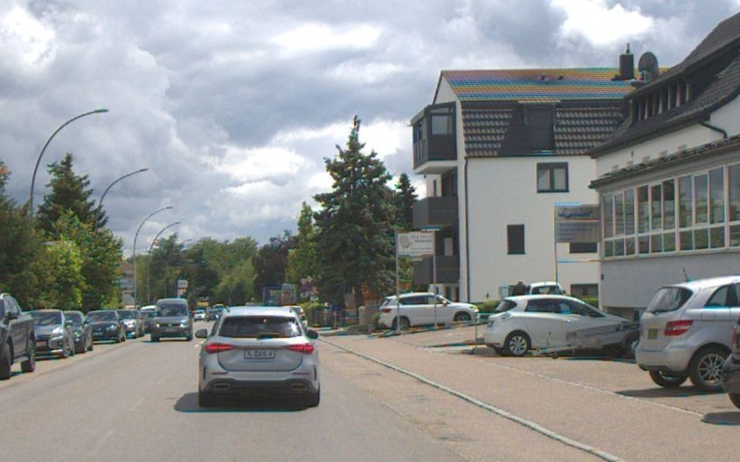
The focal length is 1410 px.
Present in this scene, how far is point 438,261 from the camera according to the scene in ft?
196

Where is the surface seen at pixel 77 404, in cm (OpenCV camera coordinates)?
(-443, 250, 2106)

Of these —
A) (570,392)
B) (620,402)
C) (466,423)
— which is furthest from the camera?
(570,392)

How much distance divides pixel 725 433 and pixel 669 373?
7077 millimetres

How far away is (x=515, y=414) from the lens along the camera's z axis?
63.3 ft

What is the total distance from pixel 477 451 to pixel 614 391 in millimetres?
7235

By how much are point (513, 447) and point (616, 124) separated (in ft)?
183

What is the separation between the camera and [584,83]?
7260 centimetres

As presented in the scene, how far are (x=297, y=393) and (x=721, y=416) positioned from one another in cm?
604

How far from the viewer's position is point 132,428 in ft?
55.5

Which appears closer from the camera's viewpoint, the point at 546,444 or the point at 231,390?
the point at 546,444

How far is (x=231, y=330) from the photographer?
20.0 meters

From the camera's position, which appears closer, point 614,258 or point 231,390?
point 231,390

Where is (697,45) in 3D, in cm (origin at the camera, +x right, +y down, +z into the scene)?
(1424, -767, 6277)

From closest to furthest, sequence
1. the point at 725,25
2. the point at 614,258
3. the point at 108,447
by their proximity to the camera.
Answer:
the point at 108,447, the point at 614,258, the point at 725,25

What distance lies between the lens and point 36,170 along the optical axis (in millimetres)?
62055

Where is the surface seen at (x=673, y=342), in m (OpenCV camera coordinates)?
(4.40, 1.55, 20.72)

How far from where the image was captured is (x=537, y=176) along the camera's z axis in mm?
68544

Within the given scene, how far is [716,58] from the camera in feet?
175

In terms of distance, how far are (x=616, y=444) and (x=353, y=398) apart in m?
7.75

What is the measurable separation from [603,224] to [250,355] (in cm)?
2449

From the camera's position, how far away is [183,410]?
789 inches

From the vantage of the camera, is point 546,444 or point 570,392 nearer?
point 546,444
